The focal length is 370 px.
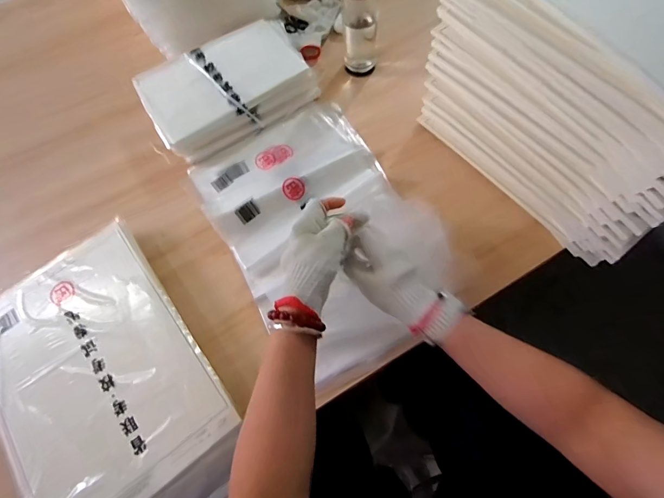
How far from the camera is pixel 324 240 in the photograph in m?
0.384

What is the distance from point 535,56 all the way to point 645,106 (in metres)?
0.129

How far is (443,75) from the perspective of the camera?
563mm

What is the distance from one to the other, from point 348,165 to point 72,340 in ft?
1.676

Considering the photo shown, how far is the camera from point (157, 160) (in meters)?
0.692

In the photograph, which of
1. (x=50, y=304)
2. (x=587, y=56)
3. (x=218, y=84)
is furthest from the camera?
(x=218, y=84)

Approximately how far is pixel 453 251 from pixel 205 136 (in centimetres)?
47.4

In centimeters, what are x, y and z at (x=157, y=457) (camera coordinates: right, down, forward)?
(-22.7, 27.1, 47.7)

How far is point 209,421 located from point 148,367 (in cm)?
11.7

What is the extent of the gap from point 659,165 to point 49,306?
0.806 metres

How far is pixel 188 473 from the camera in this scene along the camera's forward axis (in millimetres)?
469

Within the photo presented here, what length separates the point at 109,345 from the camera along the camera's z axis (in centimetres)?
53.3

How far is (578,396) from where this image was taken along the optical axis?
34.4cm

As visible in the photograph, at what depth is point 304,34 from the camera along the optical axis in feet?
2.506

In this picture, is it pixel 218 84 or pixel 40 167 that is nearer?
pixel 218 84

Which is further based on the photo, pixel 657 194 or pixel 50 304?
pixel 50 304

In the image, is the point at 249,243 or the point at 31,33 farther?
the point at 31,33

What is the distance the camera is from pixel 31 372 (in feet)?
1.702

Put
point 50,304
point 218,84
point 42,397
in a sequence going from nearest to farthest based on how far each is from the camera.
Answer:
point 42,397 → point 50,304 → point 218,84

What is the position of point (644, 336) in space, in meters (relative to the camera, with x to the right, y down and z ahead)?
(1.129, 0.317, 1.325)

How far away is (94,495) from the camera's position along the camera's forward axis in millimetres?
462

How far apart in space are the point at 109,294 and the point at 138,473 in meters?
0.253

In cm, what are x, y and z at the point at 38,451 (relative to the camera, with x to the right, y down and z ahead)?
(-39.1, 26.9, 48.7)
